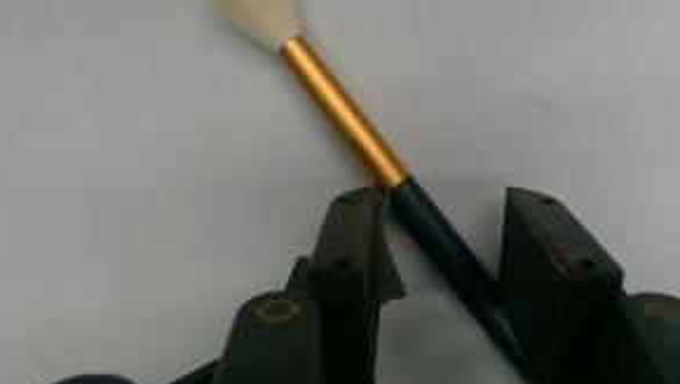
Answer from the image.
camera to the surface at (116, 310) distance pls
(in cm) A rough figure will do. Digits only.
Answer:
12
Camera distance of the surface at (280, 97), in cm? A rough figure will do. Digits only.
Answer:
11
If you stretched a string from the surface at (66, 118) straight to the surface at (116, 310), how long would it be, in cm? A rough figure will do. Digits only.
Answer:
4
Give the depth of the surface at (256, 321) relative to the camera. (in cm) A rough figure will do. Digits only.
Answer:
7
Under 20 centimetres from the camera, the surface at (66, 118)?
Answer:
Yes
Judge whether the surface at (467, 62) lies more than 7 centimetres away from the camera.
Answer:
Yes
